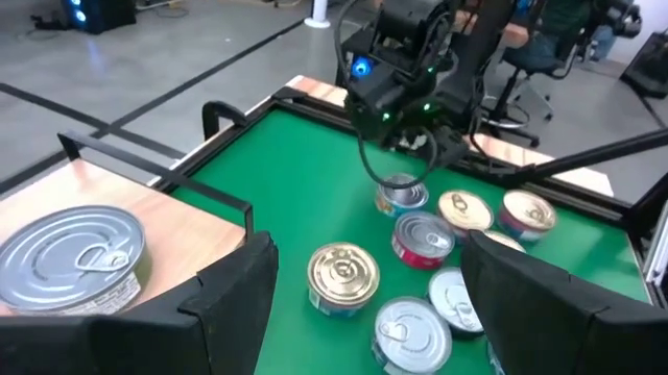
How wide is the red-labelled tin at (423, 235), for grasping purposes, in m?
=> 0.084 m
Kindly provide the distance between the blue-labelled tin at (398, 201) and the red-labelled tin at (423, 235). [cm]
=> 7.7 cm
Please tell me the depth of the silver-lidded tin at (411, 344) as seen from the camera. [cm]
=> 36.9 cm
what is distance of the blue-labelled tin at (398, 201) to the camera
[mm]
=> 539 mm
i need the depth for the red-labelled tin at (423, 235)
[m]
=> 0.485 m
